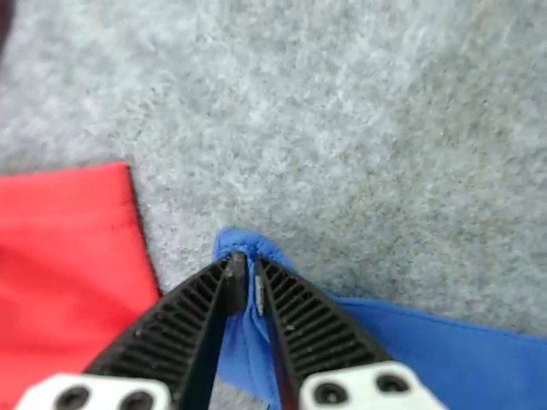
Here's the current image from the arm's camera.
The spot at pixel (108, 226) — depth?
12 centimetres

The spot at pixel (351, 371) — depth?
7 centimetres

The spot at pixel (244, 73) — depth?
11 centimetres

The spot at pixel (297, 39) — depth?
11 centimetres

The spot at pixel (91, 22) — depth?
11 centimetres

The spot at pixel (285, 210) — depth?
12 centimetres

